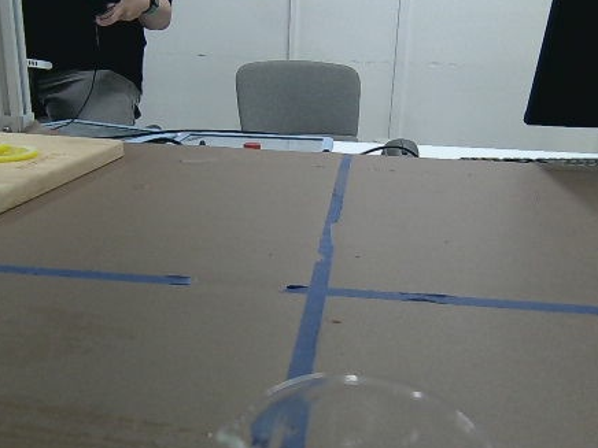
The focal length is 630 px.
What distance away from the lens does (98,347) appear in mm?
276

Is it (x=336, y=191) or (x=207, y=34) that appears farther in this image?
(x=207, y=34)

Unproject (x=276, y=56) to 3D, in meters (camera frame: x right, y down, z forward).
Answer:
(-0.090, -0.669, 2.565)

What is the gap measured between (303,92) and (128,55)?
24.94 inches

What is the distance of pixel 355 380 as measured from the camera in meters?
0.26

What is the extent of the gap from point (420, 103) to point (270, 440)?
8.118 feet

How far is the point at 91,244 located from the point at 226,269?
0.315 ft

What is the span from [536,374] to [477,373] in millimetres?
25

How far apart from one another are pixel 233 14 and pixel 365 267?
7.649 ft

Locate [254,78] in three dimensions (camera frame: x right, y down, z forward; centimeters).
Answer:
(-14.8, -48.1, 212.1)

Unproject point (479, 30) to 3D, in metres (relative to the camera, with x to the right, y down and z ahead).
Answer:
(0.697, -0.747, 2.475)

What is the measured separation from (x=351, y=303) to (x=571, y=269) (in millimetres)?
155

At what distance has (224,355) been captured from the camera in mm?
274

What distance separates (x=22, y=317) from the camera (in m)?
0.30

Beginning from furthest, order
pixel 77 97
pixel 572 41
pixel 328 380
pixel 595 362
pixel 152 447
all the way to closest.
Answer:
1. pixel 77 97
2. pixel 572 41
3. pixel 595 362
4. pixel 328 380
5. pixel 152 447

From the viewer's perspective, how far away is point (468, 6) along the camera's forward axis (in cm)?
245.1

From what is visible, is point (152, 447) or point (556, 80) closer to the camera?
point (152, 447)

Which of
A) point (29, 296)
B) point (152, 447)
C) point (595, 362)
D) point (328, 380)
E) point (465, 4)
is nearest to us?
point (152, 447)

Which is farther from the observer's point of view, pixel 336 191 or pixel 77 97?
pixel 77 97

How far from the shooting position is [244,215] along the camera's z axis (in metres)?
0.48

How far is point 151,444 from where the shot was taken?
213 millimetres

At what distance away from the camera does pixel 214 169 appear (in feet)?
2.06

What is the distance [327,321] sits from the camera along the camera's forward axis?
31.0 centimetres
